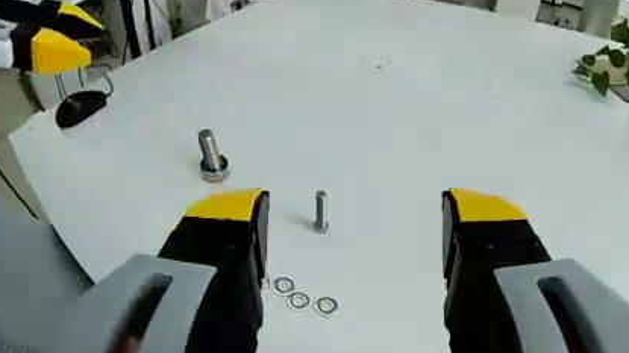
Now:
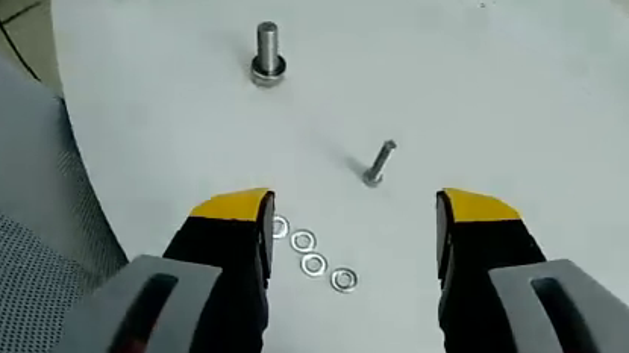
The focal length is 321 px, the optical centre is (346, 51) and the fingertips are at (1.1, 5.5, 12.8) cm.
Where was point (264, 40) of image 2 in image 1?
[205, 145]
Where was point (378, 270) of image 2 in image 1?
[351, 293]
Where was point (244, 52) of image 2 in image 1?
[191, 158]
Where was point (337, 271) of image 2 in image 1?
[318, 301]
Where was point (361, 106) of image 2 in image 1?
[297, 176]
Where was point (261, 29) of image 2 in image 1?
[201, 136]
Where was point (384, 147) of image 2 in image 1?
[317, 197]
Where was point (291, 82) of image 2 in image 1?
[234, 173]
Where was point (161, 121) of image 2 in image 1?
[141, 227]
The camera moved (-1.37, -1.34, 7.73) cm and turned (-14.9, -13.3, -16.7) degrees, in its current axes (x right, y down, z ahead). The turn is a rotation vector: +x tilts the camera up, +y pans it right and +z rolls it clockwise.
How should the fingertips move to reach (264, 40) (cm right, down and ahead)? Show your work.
Match in image 1: (205, 145)
Lens distortion: too large to triangulate
Depth ≈ 28.9 cm
Right of the camera ≈ -7.6 cm
Down from the camera ≈ -1.0 cm
From the fingertips = (right, down, depth) − fingertips = (-7.6, -1.0, 28.9) − (1.1, 5.5, 12.8) = (-8.7, -6.5, 16.1) cm
If I closed now, would that point be between the fingertips? no
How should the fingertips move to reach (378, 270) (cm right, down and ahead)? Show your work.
Match in image 1: (351, 293)
Lens distortion: too large to triangulate
Depth ≈ 20.2 cm
Right of the camera ≈ 2.4 cm
Down from the camera ≈ 16.8 cm
From the fingertips = (right, down, depth) − fingertips = (2.4, 16.8, 20.2) − (1.1, 5.5, 12.8) = (1.3, 11.3, 7.4) cm
If I closed now, would that point be between the fingertips? no
